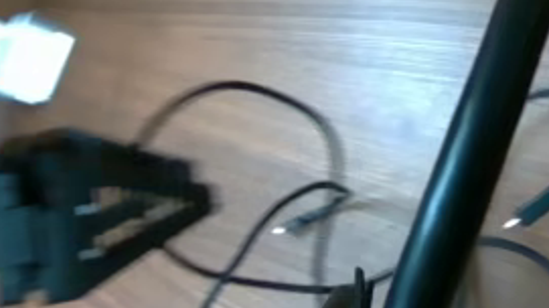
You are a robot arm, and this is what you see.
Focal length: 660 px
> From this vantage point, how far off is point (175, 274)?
Depth: 691 millimeters.
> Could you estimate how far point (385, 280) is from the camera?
It's roughly 524 millimeters from the lens.
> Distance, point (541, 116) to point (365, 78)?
About 165 millimeters.
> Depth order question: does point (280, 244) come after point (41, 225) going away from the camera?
yes
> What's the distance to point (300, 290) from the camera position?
It's roughly 580 millimeters from the lens.
